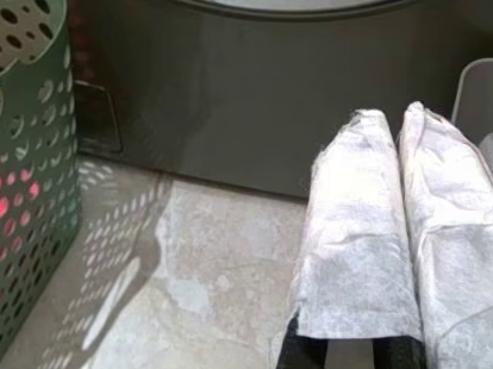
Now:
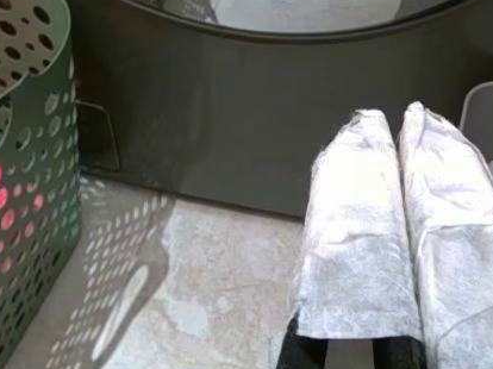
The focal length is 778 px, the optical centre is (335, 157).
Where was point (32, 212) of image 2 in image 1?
[28, 200]
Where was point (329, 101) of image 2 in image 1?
[326, 80]
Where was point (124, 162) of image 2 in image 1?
[125, 144]
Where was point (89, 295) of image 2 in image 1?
[88, 283]
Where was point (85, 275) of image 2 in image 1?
[84, 262]
